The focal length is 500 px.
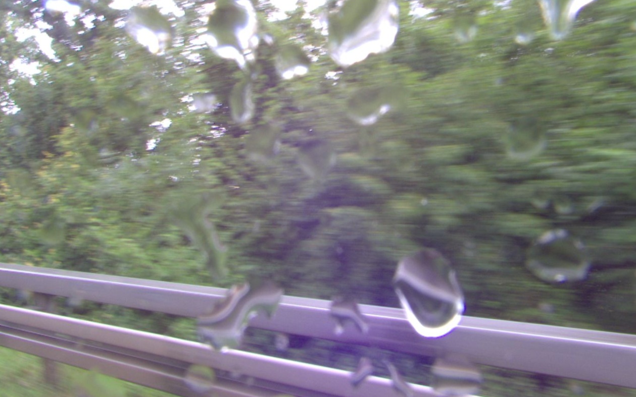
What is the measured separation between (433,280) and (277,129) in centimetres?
379

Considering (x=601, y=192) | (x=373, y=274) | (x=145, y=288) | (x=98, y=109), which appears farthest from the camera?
(x=98, y=109)

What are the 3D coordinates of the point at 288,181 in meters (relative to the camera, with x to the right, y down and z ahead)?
(-0.33, -0.18, 5.77)

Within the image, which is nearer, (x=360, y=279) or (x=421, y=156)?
(x=360, y=279)

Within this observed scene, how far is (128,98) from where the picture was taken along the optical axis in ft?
26.0

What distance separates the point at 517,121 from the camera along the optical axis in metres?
5.69

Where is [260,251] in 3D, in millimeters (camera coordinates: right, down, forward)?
(-758, 682, 6604)

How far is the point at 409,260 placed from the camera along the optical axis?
4516 mm

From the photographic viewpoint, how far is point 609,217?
543cm

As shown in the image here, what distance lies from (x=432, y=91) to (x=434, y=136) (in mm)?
831

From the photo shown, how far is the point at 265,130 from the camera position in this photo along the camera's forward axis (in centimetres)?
720

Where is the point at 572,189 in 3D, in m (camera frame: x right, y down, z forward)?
(2.39, -0.08, 4.63)

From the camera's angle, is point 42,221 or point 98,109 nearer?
point 42,221

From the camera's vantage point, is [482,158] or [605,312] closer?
[482,158]

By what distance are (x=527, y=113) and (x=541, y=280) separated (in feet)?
5.82

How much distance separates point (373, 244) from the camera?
479cm

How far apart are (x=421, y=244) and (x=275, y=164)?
2.25 meters

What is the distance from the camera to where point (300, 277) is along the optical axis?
5.64 meters

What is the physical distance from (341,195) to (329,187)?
0.49 ft

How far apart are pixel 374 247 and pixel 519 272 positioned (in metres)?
1.38

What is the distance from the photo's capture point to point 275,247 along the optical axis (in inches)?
251

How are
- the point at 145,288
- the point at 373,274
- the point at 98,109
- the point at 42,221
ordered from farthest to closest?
the point at 98,109 → the point at 42,221 → the point at 145,288 → the point at 373,274

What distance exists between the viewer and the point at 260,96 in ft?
26.5
